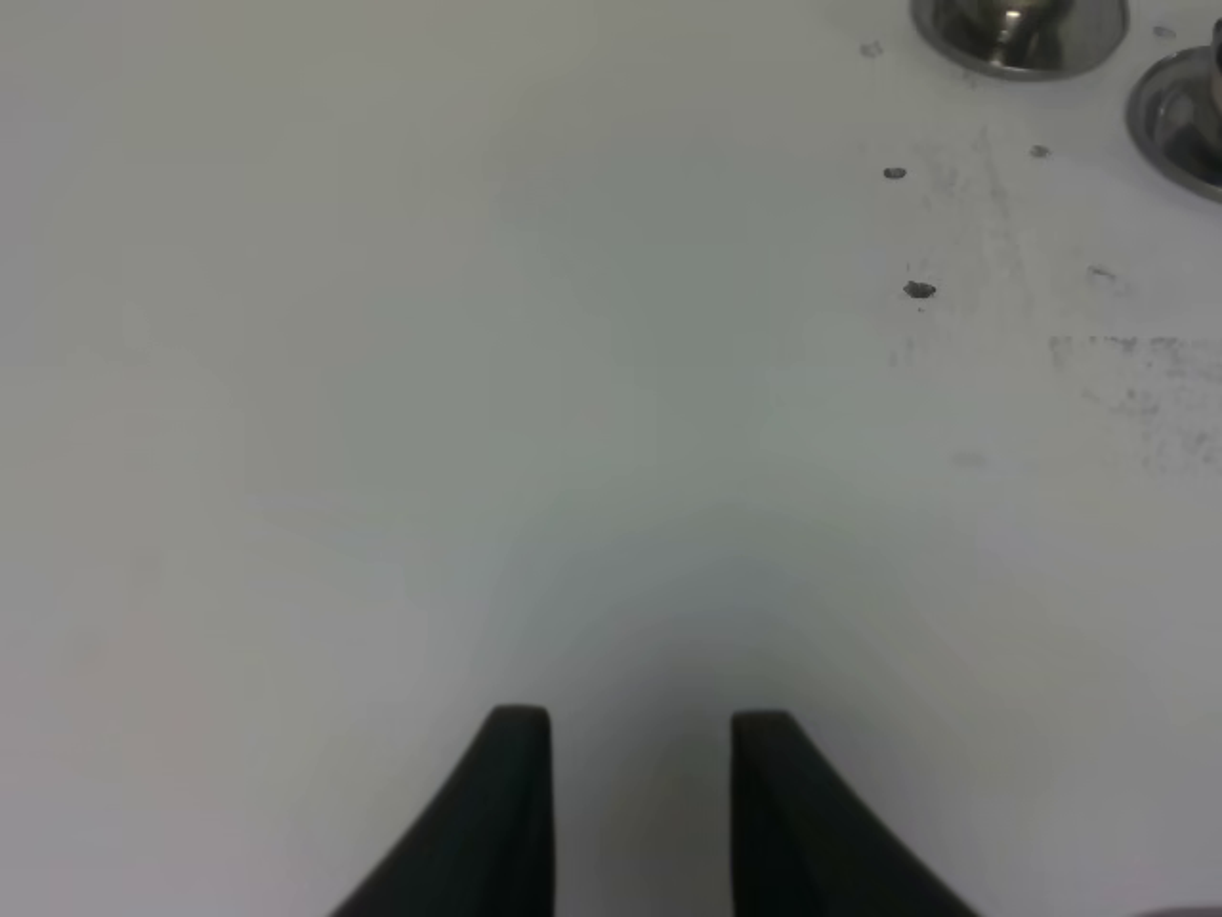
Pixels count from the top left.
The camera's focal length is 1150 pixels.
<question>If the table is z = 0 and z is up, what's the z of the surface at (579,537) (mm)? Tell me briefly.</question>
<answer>Its height is 0 mm.</answer>
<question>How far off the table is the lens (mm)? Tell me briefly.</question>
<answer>It's 338 mm up.</answer>
